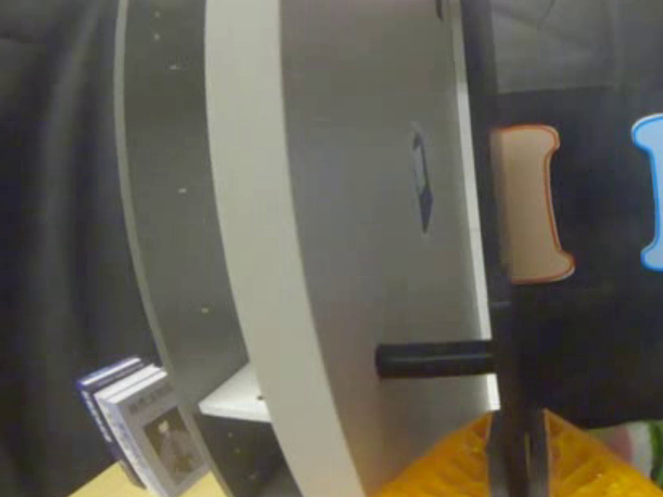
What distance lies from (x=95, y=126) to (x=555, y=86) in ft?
2.915

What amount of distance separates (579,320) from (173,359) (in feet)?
2.157

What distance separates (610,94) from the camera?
2.278 feet

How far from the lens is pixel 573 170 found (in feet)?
2.481

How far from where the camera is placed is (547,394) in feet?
2.968

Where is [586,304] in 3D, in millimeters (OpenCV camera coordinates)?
(424, 116, 817)

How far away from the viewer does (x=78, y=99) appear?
943mm

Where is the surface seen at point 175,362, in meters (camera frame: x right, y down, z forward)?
(-0.186, 0.145, 0.575)

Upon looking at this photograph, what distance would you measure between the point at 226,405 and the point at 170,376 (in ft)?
0.254

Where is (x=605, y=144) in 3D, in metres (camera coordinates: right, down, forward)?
(0.417, -0.186, 0.721)

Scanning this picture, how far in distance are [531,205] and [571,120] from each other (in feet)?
0.560

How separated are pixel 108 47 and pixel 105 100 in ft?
0.422

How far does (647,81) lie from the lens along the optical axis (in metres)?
0.662

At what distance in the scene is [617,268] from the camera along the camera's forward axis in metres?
0.776

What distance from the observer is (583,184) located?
29.79 inches

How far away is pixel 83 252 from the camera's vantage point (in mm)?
996

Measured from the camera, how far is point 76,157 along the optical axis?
96.4cm
